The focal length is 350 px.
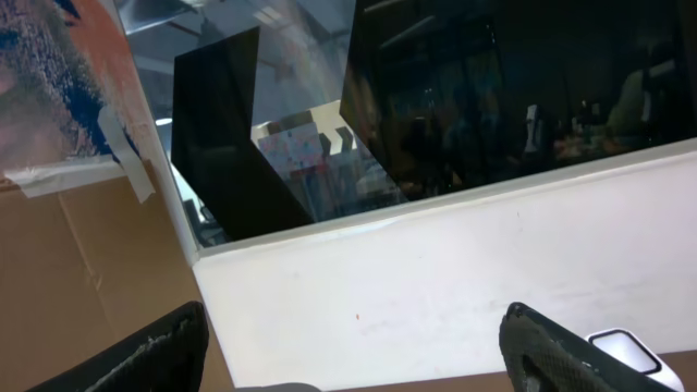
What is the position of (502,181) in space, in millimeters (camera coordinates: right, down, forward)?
(302, -30, 704)

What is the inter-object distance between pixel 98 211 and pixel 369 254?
50.8cm

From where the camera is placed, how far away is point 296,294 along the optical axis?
0.79 meters

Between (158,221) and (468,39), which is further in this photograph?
(158,221)

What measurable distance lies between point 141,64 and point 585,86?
92.8cm

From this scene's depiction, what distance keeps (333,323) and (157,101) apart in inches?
25.45

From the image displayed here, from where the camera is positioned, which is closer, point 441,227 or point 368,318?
point 441,227

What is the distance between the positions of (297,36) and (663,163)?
0.72 metres

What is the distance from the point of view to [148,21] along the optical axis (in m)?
0.77

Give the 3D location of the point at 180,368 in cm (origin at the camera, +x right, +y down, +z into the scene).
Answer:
(-4.1, 4.1, 8.3)

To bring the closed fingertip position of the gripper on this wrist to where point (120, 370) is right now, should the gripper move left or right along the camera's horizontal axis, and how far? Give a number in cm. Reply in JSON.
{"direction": "left", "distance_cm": 4.0}

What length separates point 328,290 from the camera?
0.77 metres

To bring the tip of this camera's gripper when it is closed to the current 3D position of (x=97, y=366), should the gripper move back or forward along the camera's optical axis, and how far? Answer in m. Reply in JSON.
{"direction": "back", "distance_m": 0.034}

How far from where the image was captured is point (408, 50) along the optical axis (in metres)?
0.69

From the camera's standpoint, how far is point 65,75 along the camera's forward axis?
24.60 inches

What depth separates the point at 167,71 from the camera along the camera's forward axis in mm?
790

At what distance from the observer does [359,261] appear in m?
0.74

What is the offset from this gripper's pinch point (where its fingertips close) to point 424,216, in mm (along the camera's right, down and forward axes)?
(145, 5, 607)

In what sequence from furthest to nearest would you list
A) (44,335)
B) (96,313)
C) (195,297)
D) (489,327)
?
(195,297) → (489,327) → (96,313) → (44,335)

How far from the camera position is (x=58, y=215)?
1.813 ft

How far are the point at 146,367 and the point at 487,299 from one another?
73.3 cm

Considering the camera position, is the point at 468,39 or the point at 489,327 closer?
the point at 468,39

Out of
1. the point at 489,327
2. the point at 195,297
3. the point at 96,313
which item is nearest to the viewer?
the point at 96,313

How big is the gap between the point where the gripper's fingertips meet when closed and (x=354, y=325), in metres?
0.72

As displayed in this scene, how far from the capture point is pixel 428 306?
734 mm

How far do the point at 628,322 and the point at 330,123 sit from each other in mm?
700

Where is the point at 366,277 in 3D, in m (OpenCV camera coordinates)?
(0.032, 0.170, 0.748)
